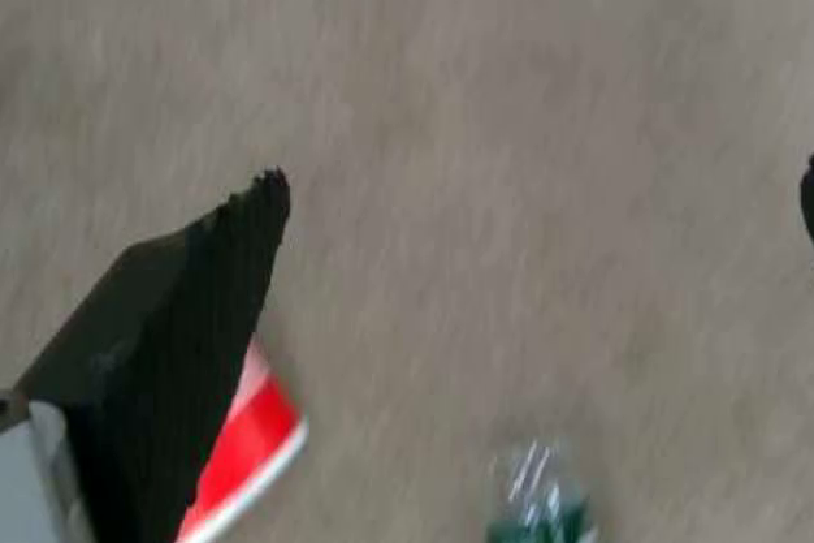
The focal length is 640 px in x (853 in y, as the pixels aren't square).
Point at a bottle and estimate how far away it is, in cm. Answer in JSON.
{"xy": [542, 542], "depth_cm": 30.8}
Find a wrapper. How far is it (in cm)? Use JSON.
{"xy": [243, 449], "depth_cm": 32.8}
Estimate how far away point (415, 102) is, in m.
0.421
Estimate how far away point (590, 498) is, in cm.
37.8
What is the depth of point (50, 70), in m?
0.377
